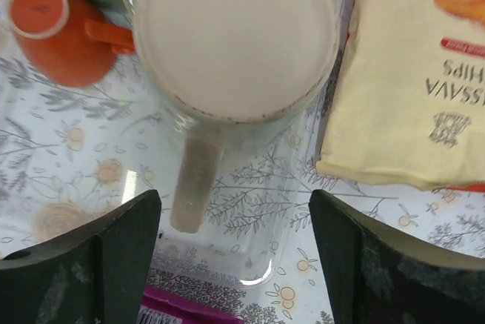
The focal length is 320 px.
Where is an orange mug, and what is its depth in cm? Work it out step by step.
Pixel: (72, 44)
Edges: (41, 71), (88, 2)
Apparent span = √((88 − 41)² + (71 − 2)²) = 83 px
True span ≈ 5.8 cm
Distance from the camera = focal length × true span / apparent span = 320 × 5.8 / 83 = 22.4 cm
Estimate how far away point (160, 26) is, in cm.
11.2
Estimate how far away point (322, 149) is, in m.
0.24
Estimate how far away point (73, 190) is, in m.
0.24
